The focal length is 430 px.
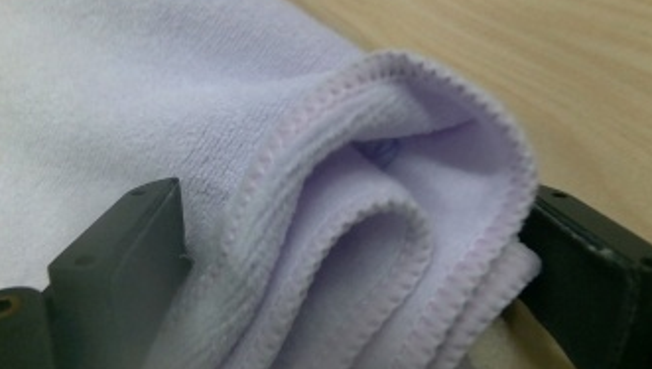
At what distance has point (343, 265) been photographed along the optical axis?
89 millimetres

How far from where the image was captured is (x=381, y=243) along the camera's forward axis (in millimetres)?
88

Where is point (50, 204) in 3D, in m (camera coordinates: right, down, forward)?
(-0.095, 0.007, 0.141)

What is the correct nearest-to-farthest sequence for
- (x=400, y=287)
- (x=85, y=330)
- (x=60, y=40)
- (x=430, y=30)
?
1. (x=85, y=330)
2. (x=400, y=287)
3. (x=430, y=30)
4. (x=60, y=40)

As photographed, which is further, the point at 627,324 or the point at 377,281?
the point at 377,281

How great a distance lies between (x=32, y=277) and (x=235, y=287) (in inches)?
3.39

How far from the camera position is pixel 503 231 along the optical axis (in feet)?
0.277

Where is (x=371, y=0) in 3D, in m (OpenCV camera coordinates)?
(0.016, -0.064, 0.148)

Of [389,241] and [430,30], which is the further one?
[430,30]

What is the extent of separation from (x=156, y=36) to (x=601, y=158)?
5.84 inches

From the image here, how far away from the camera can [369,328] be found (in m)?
0.084

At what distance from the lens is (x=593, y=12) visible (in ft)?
0.425

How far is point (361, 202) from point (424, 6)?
90 millimetres

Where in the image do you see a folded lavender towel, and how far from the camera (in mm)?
[71,91], 153 mm

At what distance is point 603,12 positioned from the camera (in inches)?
5.08

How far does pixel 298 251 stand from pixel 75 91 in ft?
0.392

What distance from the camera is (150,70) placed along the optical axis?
151mm

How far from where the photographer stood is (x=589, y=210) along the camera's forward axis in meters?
0.082
